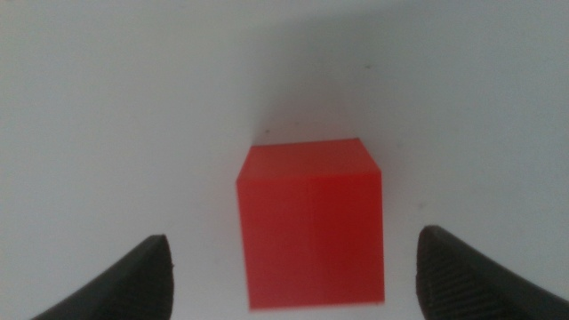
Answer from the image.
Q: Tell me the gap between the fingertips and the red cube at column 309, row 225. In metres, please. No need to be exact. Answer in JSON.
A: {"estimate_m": 0.02}
